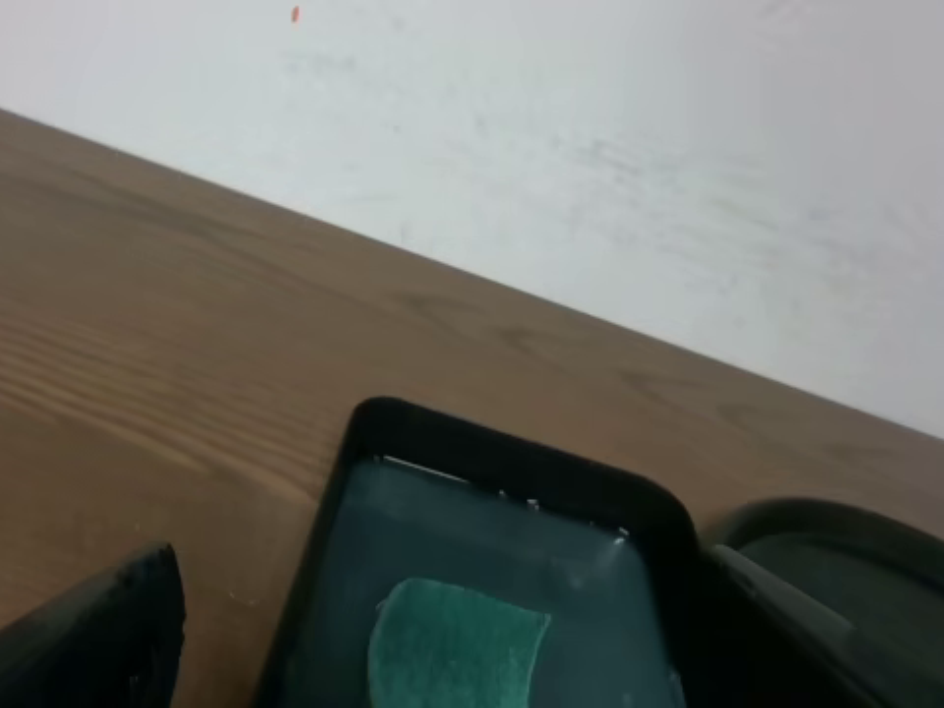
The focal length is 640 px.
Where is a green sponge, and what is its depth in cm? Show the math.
Pixel: (453, 651)
Edge pixels: (371, 635), (530, 675)
Size in the image = sqrt((530 - 371)^2 + (675 - 635)^2) = 164 px
Physical size ≈ 6.3 cm
Depth = focal length * physical size / size in the image = 640 * 6.3 / 164 = 24.6 cm
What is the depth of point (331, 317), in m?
0.473
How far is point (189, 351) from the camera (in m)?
0.388
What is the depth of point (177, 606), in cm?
9.8
